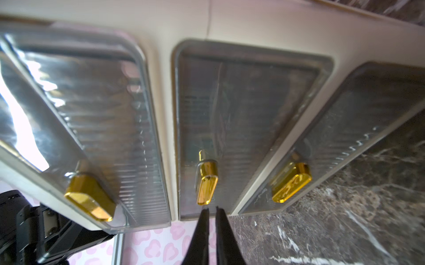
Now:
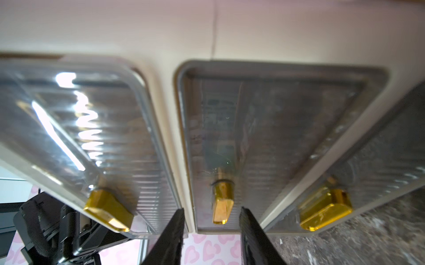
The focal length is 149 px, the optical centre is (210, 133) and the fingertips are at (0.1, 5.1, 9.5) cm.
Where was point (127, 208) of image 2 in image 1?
[110, 196]
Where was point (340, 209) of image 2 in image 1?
[303, 178]
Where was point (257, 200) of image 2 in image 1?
[236, 179]
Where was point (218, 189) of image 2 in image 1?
[204, 168]
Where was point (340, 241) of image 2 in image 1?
[303, 212]
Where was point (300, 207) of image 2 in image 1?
[271, 184]
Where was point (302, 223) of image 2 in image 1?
[273, 196]
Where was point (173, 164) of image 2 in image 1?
[163, 143]
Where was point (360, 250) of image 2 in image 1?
[317, 216]
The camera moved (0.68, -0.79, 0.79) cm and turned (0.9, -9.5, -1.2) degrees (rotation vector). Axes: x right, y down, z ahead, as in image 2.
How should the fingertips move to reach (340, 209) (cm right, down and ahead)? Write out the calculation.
In image 1: (303, 178)
Lens distortion: small, but non-square pixels can throw off triangulation
Depth by eye: about 9.3 cm
Right of the camera: about 8.2 cm
Down from the camera: about 4.5 cm
From the fingertips = (right, down, depth) - fingertips = (8.2, 4.5, 9.3) - (0.1, 5.1, 9.5) = (8.1, -0.6, -0.2) cm
Is that point where the fingertips would close? no
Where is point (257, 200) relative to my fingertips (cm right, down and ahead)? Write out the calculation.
In image 1: (236, 179)
Lens distortion: small
Corrected for the turn = (236, 179) rotated by (-0.9, 9.5, 1.2) degrees = (262, 184)
Disparity in y = 184 - 200 = -16 px
Pixels from centre = 184 - 133 = 51 px
Depth = (focal length * move down - pixels from centre * move ahead) / disparity = (149 * (-0.79) - 51 * 0.79) / (-16) = (-117.71 - 40.29) / (-16) = -158 / (-16) = 9.9 cm
Right of the camera: about 3.1 cm
Down from the camera: about 4.2 cm
From the fingertips = (right, down, depth) - fingertips = (3.1, 4.2, 9.9) - (0.1, 5.1, 9.5) = (3.0, -0.9, 0.4) cm
Is that point where the fingertips would close? maybe
